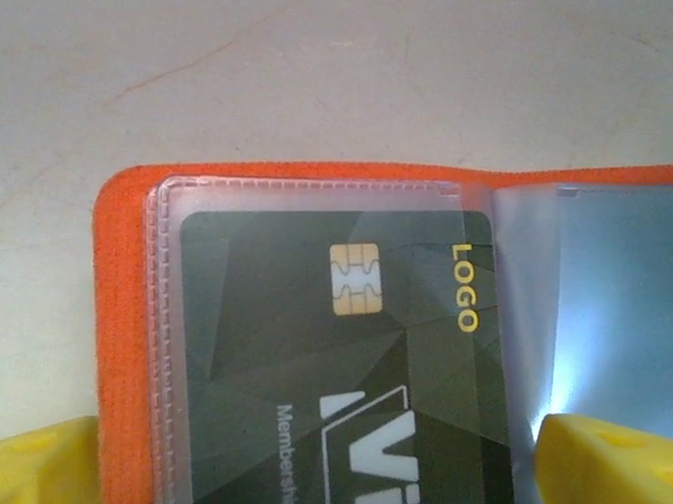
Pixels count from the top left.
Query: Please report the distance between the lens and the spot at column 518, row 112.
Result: The spot at column 518, row 112 sits about 4.5 inches away.
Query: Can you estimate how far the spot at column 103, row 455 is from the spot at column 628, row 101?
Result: Straight line: 5.0 inches.
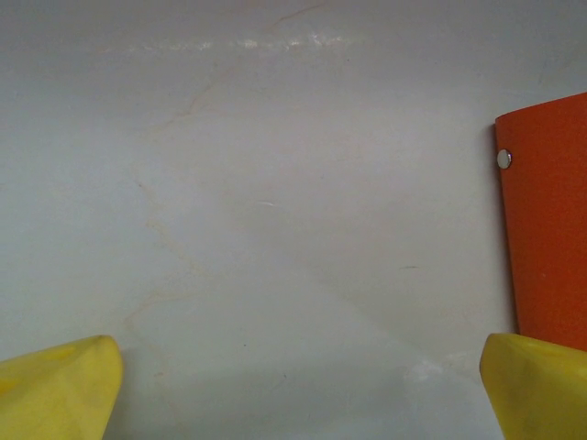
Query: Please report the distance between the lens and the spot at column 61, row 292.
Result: The spot at column 61, row 292 sits about 4.0 inches away.
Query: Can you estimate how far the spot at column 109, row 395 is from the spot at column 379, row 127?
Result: Straight line: 4.2 inches.
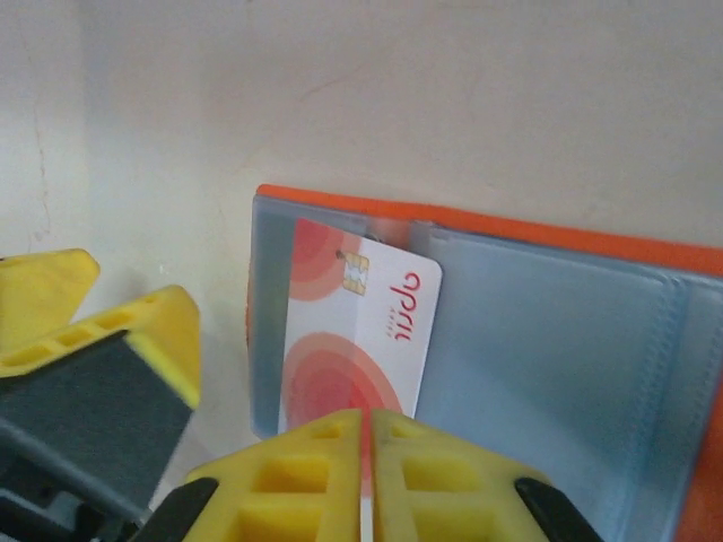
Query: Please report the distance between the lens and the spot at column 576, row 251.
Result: The spot at column 576, row 251 sits about 4.0 inches away.
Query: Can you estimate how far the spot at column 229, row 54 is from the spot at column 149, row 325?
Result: Straight line: 4.2 inches.
